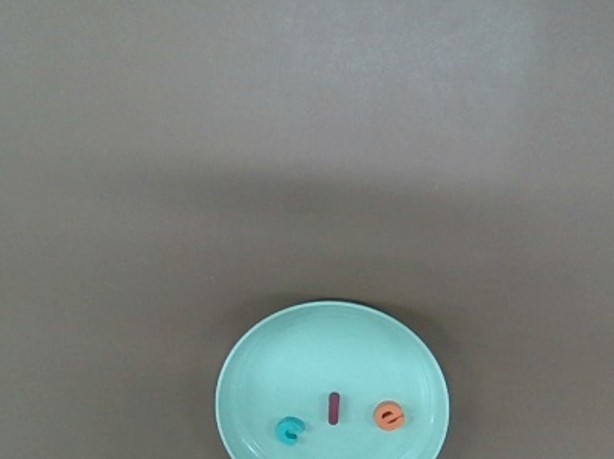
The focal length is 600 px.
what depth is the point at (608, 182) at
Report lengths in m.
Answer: 0.459 meters
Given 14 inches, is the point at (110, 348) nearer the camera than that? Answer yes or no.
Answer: No
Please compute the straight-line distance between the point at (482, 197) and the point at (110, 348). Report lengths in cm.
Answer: 34.3 centimeters
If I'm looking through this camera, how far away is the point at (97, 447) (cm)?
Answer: 55.1 centimeters
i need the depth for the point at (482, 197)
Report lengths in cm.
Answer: 47.1 centimeters
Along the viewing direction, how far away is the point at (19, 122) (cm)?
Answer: 49.7 centimeters
